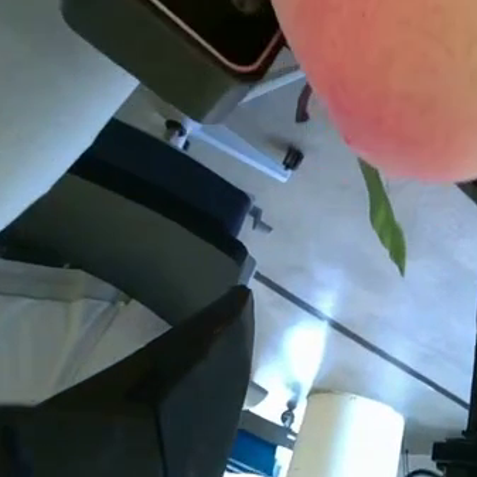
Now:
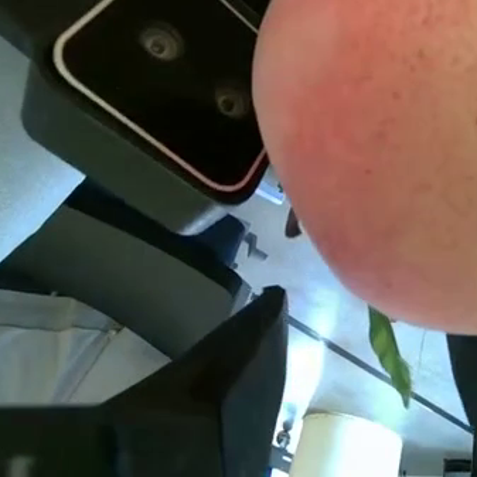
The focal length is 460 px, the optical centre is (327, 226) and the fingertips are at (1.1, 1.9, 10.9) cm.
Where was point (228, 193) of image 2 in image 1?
[244, 73]
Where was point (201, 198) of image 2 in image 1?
[222, 77]
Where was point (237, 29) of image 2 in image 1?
out of view
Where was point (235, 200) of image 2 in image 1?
[250, 80]
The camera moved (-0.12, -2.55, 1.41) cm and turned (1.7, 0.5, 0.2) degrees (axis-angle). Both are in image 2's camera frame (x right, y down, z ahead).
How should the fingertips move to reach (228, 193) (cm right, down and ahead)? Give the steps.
Same point in image 1: (244, 73)
Lens distortion: small
With the camera's turn undone = (244, 73) rotated by (-1.7, -0.5, -0.2) degrees = (240, 88)
Disparity in y = 88 − 193 = -105 px
Pixels from centre = 88 − 226 = -138 px
Depth = (focal length × move down − pixels from centre × move ahead) / disparity = (460 × (-2.55) − (-138) × 1.41) / (-105) = (-1173 − (-194.58)) / (-105) = -978.42 / (-105) = 9.3 cm
Right of the camera = (x − centre x) × depth / focal length = (228 − 327) × 9.3 / 460 = -2.0 cm
Down from the camera = (y − centre y) × depth / focal length = (193 − 226) × 9.3 / 460 = -0.7 cm
Offset = (right, down, depth) − fingertips = (-2.0, -0.7, 9.3) − (1.1, 1.9, 10.9) = (-3.1, -2.6, -1.6) cm
Between the fingers? no
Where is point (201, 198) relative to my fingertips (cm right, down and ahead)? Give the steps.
Same point in image 1: (222, 77)
Lens distortion: small
With the camera's turn undone = (222, 77) rotated by (-1.7, -0.5, -0.2) degrees = (218, 92)
Disparity in y = 92 − 198 = -106 px
Pixels from centre = 92 − 226 = -134 px
Depth = (focal length × move down − pixels from centre × move ahead) / disparity = (460 × (-2.55) − (-134) × 1.41) / (-106) = (-1173 − (-188.94)) / (-106) = -984.06 / (-106) = 9.3 cm
Right of the camera = (x − centre x) × depth / focal length = (201 − 327) × 9.3 / 460 = -2.5 cm
Down from the camera = (y − centre y) × depth / focal length = (198 − 226) × 9.3 / 460 = -0.6 cm
Offset = (right, down, depth) − fingertips = (-2.5, -0.6, 9.3) − (1.1, 1.9, 10.9) = (-3.6, -2.5, -1.6) cm
Between the fingers? no
